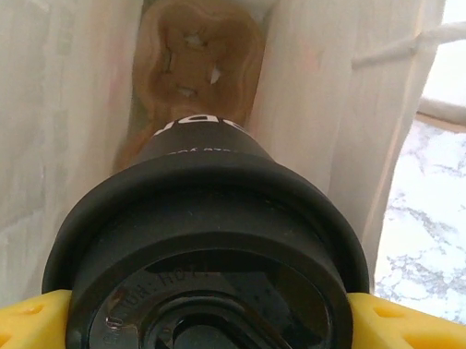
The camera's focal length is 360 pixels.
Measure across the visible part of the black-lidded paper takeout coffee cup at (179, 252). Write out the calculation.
Physical size ≈ 7.9 cm
Edges: (52, 252), (362, 252)
Size in the image = 362 − 52 = 310 px
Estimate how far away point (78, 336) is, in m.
0.081
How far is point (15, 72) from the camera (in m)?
0.117
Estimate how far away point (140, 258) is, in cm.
7.5
